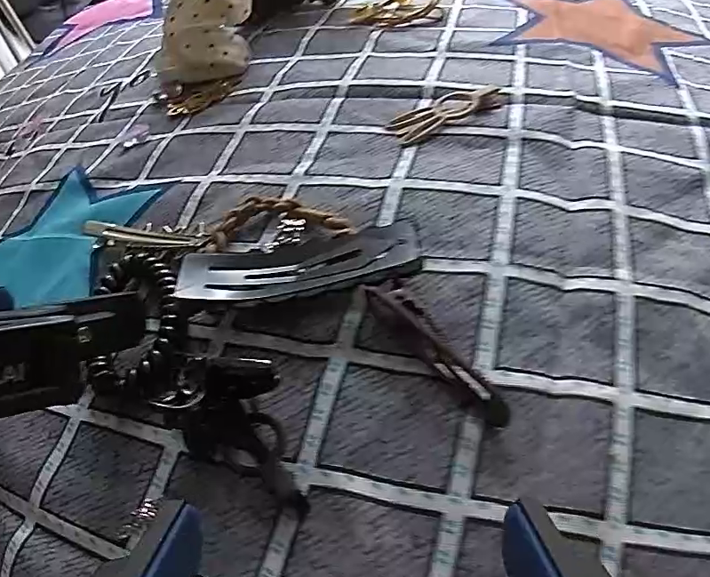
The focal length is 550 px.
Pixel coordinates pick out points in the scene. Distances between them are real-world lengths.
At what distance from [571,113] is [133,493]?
0.768 ft

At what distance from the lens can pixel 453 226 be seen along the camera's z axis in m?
0.193

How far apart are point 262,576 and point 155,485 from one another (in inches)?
1.78

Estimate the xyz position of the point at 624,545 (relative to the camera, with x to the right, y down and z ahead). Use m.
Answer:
(0.069, 0.062, 0.114)

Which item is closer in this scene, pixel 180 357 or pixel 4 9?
pixel 180 357

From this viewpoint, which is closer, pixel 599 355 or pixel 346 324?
pixel 599 355

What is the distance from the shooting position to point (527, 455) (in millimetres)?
135

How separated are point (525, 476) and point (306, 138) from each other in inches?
7.02

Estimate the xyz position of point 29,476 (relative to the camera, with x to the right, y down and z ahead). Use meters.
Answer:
(-0.112, 0.060, 0.155)

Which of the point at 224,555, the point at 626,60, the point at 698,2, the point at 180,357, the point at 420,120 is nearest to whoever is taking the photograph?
the point at 224,555

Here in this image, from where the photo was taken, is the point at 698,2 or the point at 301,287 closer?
the point at 301,287

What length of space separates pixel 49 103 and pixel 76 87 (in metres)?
0.025

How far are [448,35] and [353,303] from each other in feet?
0.672

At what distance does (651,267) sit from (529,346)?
0.057 m

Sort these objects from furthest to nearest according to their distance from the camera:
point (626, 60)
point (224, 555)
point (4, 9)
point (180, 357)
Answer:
1. point (4, 9)
2. point (626, 60)
3. point (180, 357)
4. point (224, 555)

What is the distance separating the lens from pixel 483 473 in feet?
0.442

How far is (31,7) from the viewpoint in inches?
54.83

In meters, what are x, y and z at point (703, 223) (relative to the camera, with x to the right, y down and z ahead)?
(0.132, -0.029, 0.178)

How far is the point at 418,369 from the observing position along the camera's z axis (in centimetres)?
15.8

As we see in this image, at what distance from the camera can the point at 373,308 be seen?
0.175 meters

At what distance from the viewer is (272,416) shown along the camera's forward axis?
0.513ft

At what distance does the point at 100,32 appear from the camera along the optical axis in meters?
0.469

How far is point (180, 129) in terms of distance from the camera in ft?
0.919
